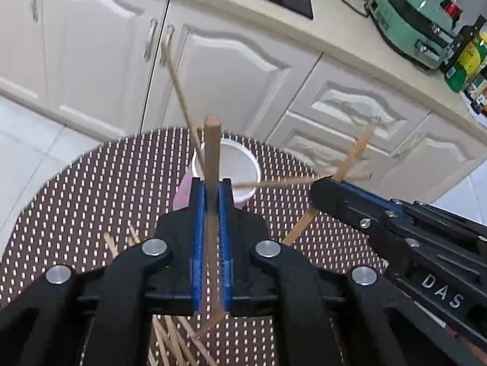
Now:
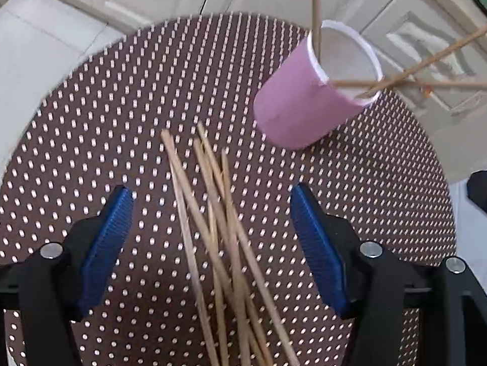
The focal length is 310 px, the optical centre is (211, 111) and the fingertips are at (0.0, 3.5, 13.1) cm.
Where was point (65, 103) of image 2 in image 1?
[34, 219]
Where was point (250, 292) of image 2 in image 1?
[185, 342]
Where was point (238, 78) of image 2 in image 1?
[159, 186]
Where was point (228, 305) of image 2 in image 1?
[170, 352]
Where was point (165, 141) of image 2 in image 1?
[107, 241]
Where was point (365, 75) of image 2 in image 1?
[248, 176]
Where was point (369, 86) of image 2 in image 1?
[251, 187]
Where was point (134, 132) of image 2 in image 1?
[85, 237]
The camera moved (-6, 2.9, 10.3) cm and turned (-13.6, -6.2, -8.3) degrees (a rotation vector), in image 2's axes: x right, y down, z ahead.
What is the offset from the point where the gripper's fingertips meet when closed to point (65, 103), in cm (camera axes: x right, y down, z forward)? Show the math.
Match in image 1: (34, 219)
Lens distortion: too large to triangulate
Depth ≈ 25.6 cm
Right of the camera ≈ -13.2 cm
Down from the camera ≈ -0.8 cm
From the fingertips = (right, down, depth) − fingertips = (-13.2, -0.8, 25.6) − (0.0, 3.5, 13.1) = (-13.2, -4.3, 12.5) cm
Would the fingertips close on that exact spot? no
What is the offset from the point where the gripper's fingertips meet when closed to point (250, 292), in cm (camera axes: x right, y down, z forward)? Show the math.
Match in image 1: (185, 342)
Lens distortion: too large to triangulate
Depth ≈ 22.8 cm
Right of the camera ≈ 3.2 cm
Down from the camera ≈ 15.2 cm
From the fingertips = (right, down, depth) − fingertips = (3.2, 15.2, 22.8) − (0.0, 3.5, 13.1) = (3.2, 11.7, 9.7) cm
Would the fingertips close on that exact spot? no
